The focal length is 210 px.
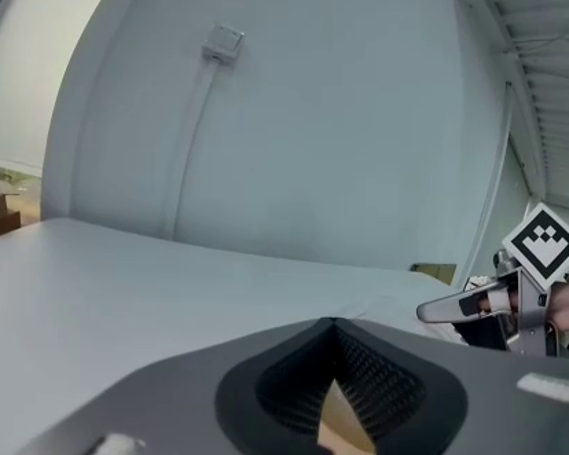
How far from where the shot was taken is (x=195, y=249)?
0.512 m

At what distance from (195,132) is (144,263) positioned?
32.8 centimetres

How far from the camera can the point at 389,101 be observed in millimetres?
629

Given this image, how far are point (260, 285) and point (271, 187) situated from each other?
0.945 ft

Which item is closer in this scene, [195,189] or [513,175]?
[195,189]

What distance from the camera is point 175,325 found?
0.272 m

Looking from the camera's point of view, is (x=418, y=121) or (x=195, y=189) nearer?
(x=195, y=189)

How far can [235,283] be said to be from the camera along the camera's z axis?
1.367 ft

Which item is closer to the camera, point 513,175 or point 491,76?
point 491,76

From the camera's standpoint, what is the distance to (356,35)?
1.682 ft

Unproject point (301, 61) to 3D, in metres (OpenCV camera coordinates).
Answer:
(0.029, -0.487, 0.507)

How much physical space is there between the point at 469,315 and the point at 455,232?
4.095 feet

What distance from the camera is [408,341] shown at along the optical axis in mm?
69

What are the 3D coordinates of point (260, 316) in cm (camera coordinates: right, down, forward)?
(-4.3, 14.8, 33.8)

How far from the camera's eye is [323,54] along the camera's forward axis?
1.689ft

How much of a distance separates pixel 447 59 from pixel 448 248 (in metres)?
1.111

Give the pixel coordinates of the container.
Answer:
[351,418]

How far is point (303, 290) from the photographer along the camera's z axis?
0.448m
